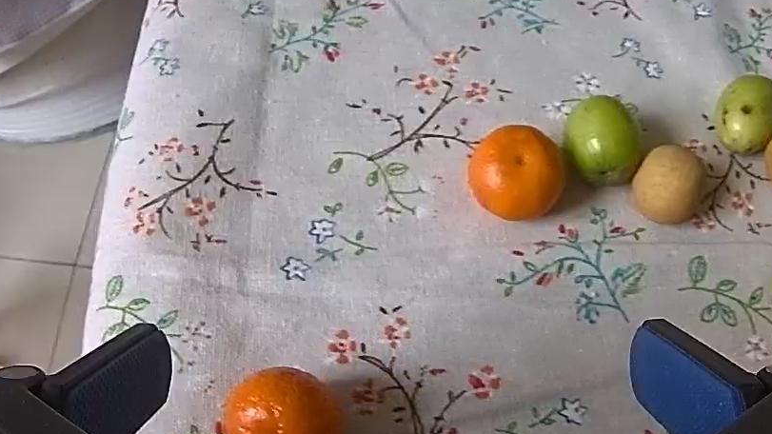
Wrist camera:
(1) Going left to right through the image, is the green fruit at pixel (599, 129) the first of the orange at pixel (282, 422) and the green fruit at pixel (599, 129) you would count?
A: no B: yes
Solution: A
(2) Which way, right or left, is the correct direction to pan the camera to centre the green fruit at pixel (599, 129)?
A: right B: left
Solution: A
